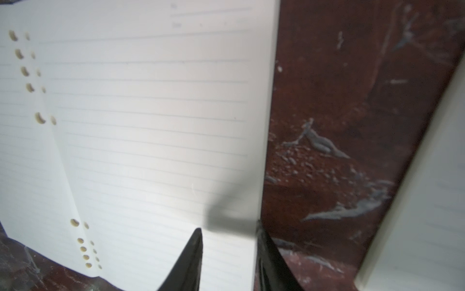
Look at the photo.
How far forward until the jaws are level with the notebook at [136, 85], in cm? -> 2.3 cm.
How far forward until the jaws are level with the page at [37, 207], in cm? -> 4.6 cm.
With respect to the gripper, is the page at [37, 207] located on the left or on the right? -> Left.
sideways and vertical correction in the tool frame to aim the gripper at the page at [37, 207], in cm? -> Left by 17.7 cm, down by 2.9 cm.
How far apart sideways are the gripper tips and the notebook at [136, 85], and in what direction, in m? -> Left by 0.048 m.
